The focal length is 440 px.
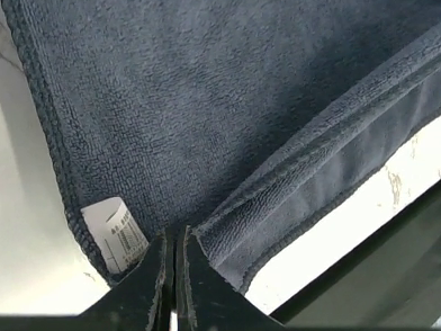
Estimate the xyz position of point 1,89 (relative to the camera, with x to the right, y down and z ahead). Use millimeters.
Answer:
(-72, -25, 140)

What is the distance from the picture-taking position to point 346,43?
0.792 ft

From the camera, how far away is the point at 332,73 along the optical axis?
0.234 m

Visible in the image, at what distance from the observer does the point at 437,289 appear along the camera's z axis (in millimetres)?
377

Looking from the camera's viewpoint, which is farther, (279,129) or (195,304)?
(279,129)

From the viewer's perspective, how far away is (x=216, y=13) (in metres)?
0.190

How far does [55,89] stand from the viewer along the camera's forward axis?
0.144 meters

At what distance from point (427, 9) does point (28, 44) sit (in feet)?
0.751

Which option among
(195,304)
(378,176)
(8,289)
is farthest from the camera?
(378,176)

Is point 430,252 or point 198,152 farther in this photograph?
point 430,252

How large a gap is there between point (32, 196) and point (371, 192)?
0.220m

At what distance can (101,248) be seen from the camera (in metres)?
0.144

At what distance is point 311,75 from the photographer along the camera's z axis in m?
0.228

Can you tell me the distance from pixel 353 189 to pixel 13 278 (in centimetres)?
19.7

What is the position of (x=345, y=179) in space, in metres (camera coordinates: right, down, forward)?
(0.071, 0.009, 0.261)

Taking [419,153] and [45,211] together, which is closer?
[45,211]

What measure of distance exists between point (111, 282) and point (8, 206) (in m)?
0.045

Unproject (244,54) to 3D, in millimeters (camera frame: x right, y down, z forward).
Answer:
(10, -50, 202)

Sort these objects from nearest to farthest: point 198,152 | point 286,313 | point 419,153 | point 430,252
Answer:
point 198,152
point 286,313
point 419,153
point 430,252

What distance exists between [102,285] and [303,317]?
13.7cm

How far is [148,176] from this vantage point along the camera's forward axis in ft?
0.547

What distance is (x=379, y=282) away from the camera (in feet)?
1.037

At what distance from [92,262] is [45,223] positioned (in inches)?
1.08
